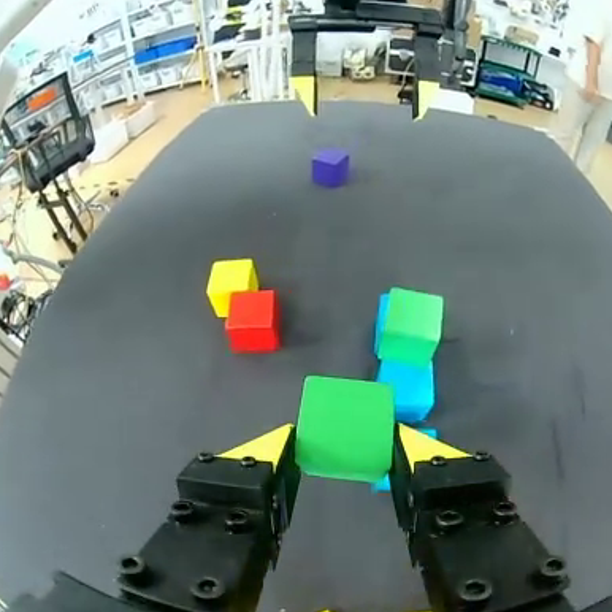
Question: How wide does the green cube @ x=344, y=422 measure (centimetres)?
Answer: 2.8 cm

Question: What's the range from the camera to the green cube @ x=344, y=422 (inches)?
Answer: 3.7 in

